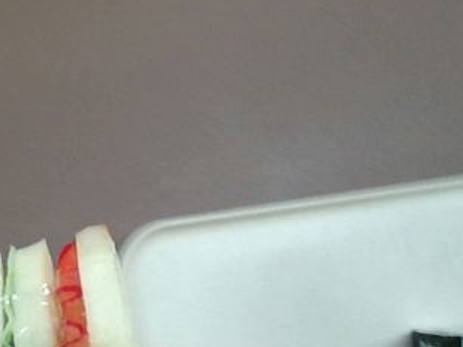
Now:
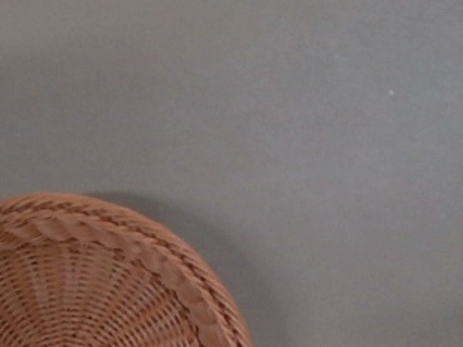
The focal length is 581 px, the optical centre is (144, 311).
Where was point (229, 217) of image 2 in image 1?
out of view
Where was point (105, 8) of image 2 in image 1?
out of view
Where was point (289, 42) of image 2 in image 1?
out of view
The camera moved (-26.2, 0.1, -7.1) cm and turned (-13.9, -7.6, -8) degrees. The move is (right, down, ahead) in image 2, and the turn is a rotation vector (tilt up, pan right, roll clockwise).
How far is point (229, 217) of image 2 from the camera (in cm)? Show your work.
Match in image 1: out of view, so can't triangulate
Depth ≈ 43.6 cm
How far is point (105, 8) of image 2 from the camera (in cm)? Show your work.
Match in image 1: out of view, so can't triangulate
Depth ≈ 40.6 cm
